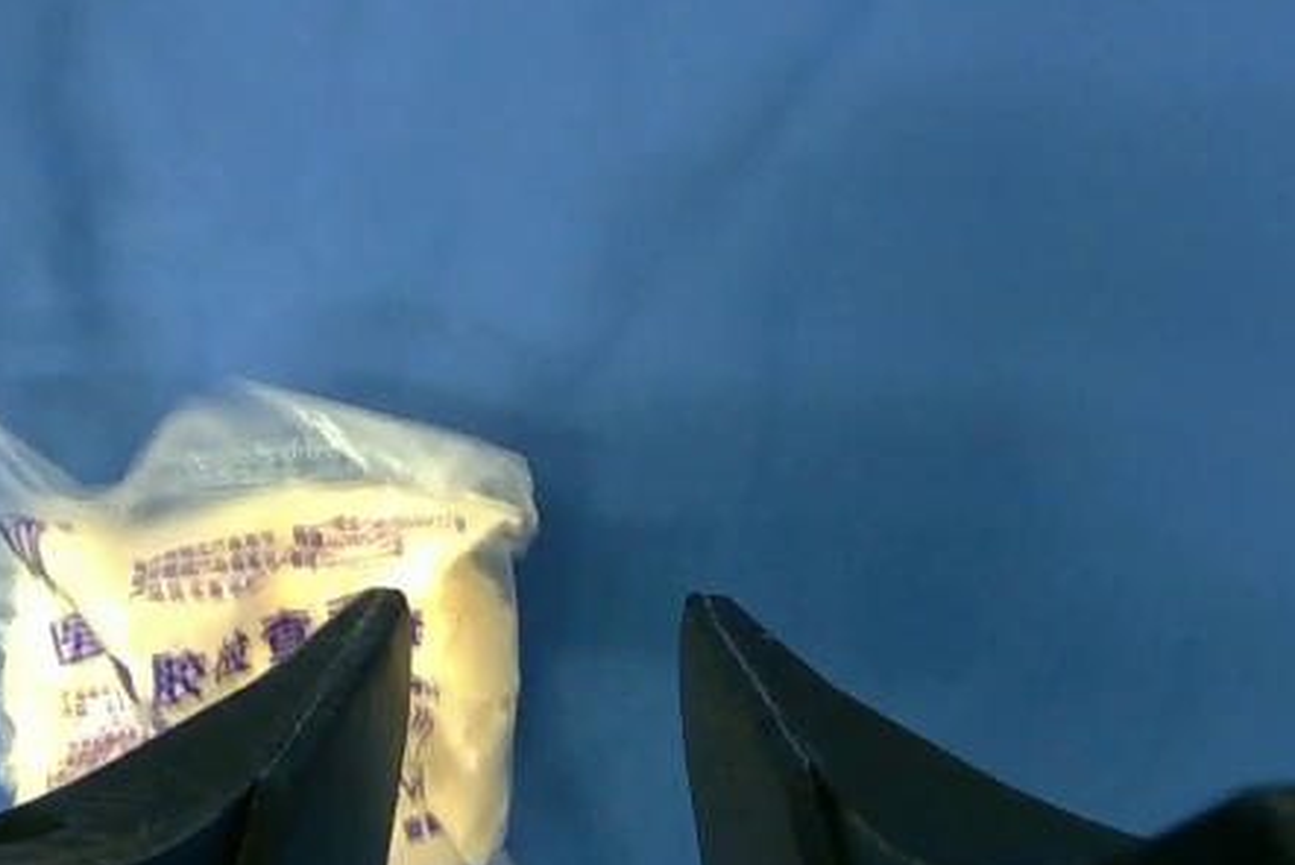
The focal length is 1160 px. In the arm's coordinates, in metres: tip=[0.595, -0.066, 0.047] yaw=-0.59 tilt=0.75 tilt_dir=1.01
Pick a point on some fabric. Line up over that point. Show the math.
Fabric: pixel (924, 177)
Where the gripper would land: (523, 592)
Error right in the picture: about 0.059 m
Error up in the picture: about 0.058 m
Picture right, in the arm's axes = (cos(yaw), sin(yaw)) = (cos(-0.59), sin(-0.59)) = (0.831, -0.556)
Picture up, in the arm's axes = (-sin(yaw), cos(yaw)) = (0.556, 0.831)
Move = error right * picture right + error up * picture up = 0.059 * (0.831, -0.556) + 0.058 * (0.556, 0.831) = (0.081, 0.015) m
New position = tip + move = (0.595, -0.066) + (0.081, 0.015) = (0.676, -0.051) m
Distance to move = sqrt(0.081^2 + 0.015^2) = 0.082 m
Lined up before moving (within 0.02 m)? 0.082 >= 0.02, so no
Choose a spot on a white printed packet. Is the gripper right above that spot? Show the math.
White printed packet: pixel (136, 602)
Where the gripper would land: (523, 592)
Error right in the picture: about -0.049 m
Error up in the picture: about 0.000 m
Picture right, in the arm's axes = (cos(yaw), sin(yaw)) = (cos(-0.59), sin(-0.59)) = (0.831, -0.556)
Picture up, in the arm's axes = (-sin(yaw), cos(yaw)) = (0.556, 0.831)
Move = error right * picture right + error up * picture up = -0.049 * (0.831, -0.556) + 0.000 * (0.556, 0.831) = (-0.041, 0.027) m
New position = tip + move = (0.595, -0.066) + (-0.041, 0.027) = (0.554, -0.039) m
Distance to move = sqrt((-0.041)^2 + 0.027^2) = 0.049 m
Lined up (within 0.02 m)? 0.049 >= 0.02, so no
